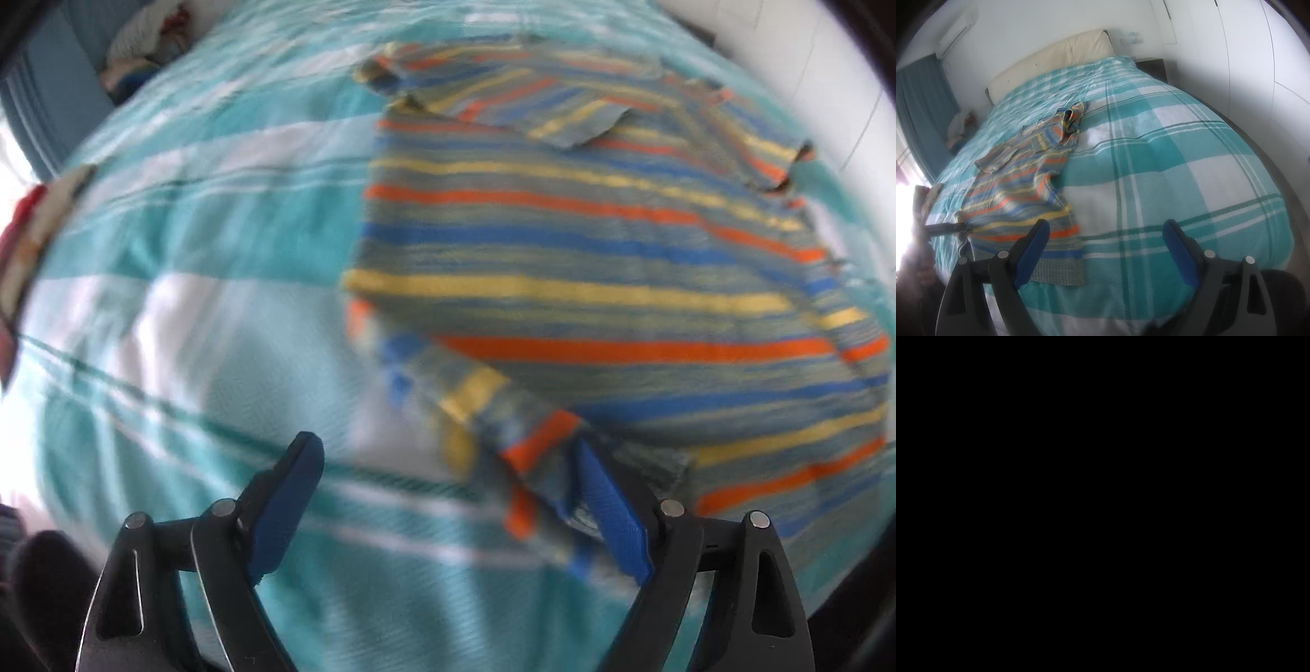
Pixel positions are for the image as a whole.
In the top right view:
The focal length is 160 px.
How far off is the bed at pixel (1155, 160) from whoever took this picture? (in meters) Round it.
Somewhere near 0.21 m.
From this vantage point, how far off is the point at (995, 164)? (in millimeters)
Around 392 mm.
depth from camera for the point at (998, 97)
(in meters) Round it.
The point at (998, 97) sits about 1.50 m away.
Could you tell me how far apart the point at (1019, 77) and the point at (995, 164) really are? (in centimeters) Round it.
It comes to 161 cm.
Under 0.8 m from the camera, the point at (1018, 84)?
no
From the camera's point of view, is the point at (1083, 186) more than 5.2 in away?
yes
